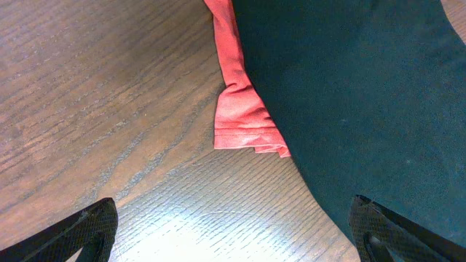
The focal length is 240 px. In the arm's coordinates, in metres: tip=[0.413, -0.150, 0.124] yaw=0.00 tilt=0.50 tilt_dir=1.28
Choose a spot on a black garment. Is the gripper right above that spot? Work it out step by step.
Black garment: pixel (354, 62)
Going straight down, the gripper lands at: (210, 173)
Offset right in the image ~ 0.145 m
Offset up in the image ~ 0.111 m
Image right, in the arm's axes = (cos(yaw), sin(yaw)) = (cos(0.00), sin(0.00)) = (1.000, 0.000)
Image up, in the arm's axes = (-sin(yaw), cos(yaw)) = (0.000, 1.000)
Move = offset right * image right + offset up * image up = 0.145 * (1.000, 0.000) + 0.111 * (0.000, 1.000) = (0.145, 0.111) m
New position = tip + move = (0.413, -0.150) + (0.145, 0.111) = (0.558, -0.039) m
Distance to move = sqrt(0.145**2 + 0.111**2) = 0.183 m
Lined up (within 0.02 m)? 0.183 >= 0.02, so no
